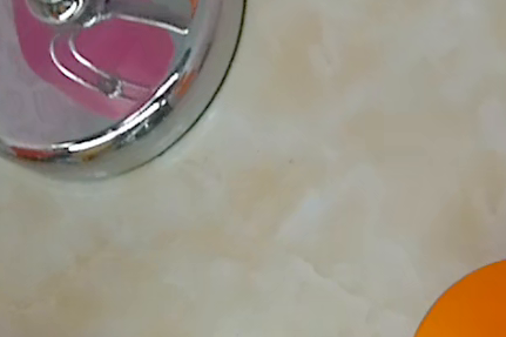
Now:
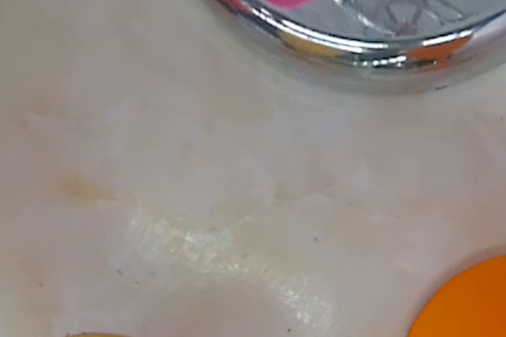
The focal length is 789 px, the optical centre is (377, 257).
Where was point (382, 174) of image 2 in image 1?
[138, 224]
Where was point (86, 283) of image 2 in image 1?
out of view
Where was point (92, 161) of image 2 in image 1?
out of view
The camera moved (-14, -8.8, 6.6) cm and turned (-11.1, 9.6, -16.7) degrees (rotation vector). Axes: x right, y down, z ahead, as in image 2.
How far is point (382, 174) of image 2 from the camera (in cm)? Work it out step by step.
Same point in image 1: (138, 224)
Lens distortion: small
With the camera's turn undone = (138, 224) rotated by (11.1, -9.6, 16.7) degrees = (20, -35)
Shift in x = 20 - 382 = -362 px
Pixels from centre = 20 - 377 = -357 px
Depth = (focal length × move right - pixels from centre × move ahead) / shift = (789 × (-14) - (-357) × 6.6) / (-362) = (-11046 - (-2356.2)) / (-362) = -8689.8 / (-362) = 24.0 cm
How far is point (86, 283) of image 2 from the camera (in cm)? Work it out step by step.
Same point in image 1: out of view, so can't triangulate
Estimated depth ≈ 24.6 cm
